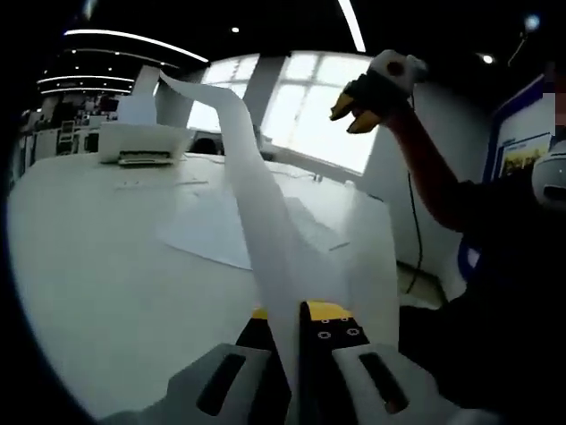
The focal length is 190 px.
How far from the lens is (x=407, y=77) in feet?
0.575

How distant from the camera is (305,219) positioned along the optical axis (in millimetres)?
491

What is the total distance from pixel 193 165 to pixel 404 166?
7.432 ft

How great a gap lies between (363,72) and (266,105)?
5.406 ft

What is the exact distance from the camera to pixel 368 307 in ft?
0.700

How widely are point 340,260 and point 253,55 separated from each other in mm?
4137

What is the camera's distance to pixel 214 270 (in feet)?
0.710

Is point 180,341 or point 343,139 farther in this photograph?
point 343,139

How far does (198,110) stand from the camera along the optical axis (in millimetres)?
3642

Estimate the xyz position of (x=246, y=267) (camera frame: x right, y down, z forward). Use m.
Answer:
(-0.050, 0.074, 0.241)

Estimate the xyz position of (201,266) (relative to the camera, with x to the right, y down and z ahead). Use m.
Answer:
(-0.104, 0.067, 0.216)

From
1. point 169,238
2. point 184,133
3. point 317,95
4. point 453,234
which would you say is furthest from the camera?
point 317,95

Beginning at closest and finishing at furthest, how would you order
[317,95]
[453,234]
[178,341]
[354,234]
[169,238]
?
1. [178,341]
2. [169,238]
3. [354,234]
4. [453,234]
5. [317,95]

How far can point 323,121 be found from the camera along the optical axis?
94.71 inches

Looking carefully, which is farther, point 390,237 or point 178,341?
point 390,237

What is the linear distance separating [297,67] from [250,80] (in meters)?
0.927

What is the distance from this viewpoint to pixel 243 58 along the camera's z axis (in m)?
2.906

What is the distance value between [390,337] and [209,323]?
0.659 ft

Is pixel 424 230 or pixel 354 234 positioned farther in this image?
pixel 424 230

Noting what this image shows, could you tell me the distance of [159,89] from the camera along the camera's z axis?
4.440 m

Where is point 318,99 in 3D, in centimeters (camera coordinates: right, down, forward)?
(49.9, -165.9, 238.2)

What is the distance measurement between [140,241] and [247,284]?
0.167 meters

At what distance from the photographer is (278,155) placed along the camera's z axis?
9.174 feet
